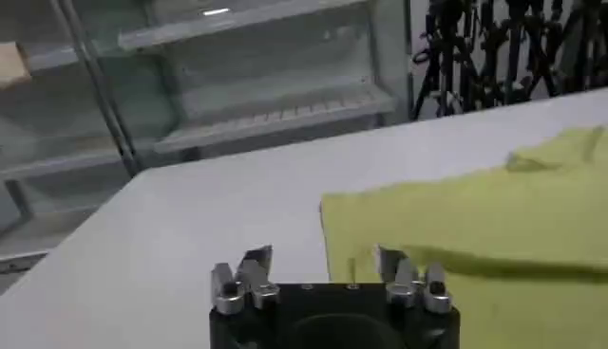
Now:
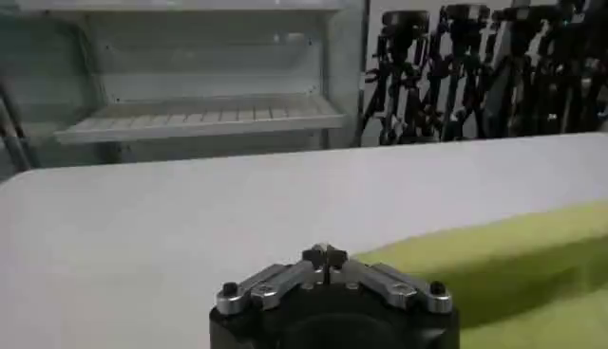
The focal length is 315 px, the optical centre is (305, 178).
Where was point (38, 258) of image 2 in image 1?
[164, 226]
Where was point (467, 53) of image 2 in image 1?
[529, 14]
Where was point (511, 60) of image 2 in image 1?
[584, 12]
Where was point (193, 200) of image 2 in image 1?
[265, 180]
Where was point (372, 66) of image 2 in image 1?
[421, 47]
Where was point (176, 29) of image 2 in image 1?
[236, 44]
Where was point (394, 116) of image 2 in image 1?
[450, 92]
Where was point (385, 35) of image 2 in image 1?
[432, 13]
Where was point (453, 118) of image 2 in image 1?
[517, 85]
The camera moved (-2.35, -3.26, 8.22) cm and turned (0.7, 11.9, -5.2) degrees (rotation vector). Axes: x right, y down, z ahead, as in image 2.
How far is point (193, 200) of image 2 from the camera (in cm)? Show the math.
Same point in image 1: (265, 180)
Lens distortion: small
Without the rotation = (265, 180) rotated by (-0.7, -11.9, 5.2) degrees = (196, 177)
Disparity in y = 177 - 200 = -23 px
Pixels from centre = 177 - 178 = -1 px
Depth = (focal length * move down - pixels from centre * move ahead) / disparity = (315 * (-3.26) - (-1) * 8.22) / (-23) = (-1026.9 - (-8.22)) / (-23) = -1018.68 / (-23) = 44.3 cm
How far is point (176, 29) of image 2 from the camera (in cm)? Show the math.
Same point in image 1: (236, 44)
Lens distortion: small
Without the rotation = (236, 44) rotated by (-0.7, -11.9, 5.2) degrees = (177, 31)
Disparity in y = 31 - 29 = 2 px, too small to triangulate
Depth ≈ 120.0 cm
